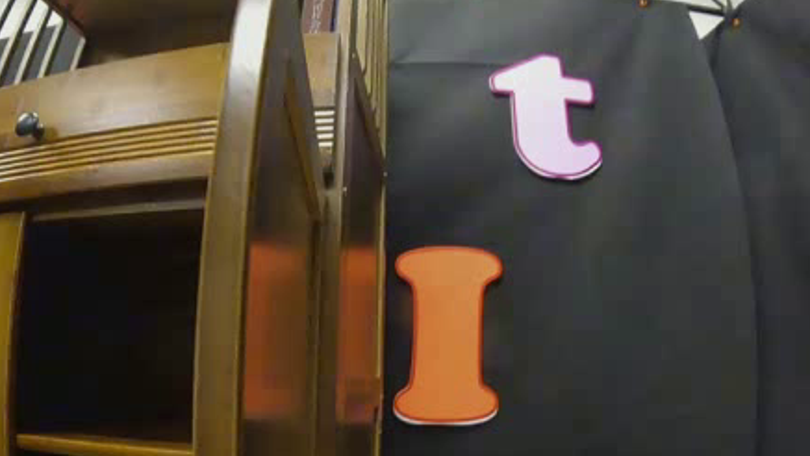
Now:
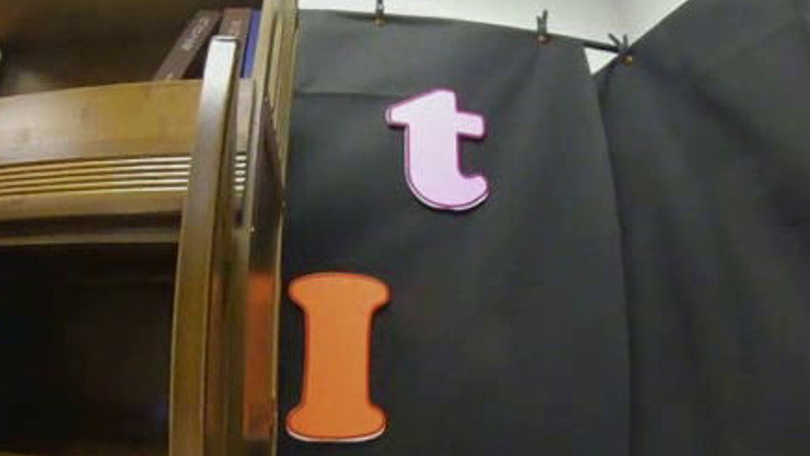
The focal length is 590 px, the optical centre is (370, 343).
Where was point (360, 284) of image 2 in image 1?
[471, 258]
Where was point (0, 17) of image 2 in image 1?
[79, 2]
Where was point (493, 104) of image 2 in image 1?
[600, 70]
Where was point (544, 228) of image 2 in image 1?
[660, 197]
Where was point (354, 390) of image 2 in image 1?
[466, 369]
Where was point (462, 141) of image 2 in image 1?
[571, 108]
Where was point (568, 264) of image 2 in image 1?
[689, 235]
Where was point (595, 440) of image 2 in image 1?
[720, 425]
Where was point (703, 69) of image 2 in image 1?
out of view
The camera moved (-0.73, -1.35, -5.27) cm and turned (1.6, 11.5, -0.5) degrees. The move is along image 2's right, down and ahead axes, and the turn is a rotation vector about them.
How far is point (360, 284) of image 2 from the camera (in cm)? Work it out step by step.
Same point in image 1: (471, 258)
Lens distortion: too large to triangulate
Estimated depth ≈ 103.1 cm
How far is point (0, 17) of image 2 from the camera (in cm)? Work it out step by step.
Same point in image 1: (79, 2)
Lens distortion: too large to triangulate
Estimated depth ≈ 76.7 cm
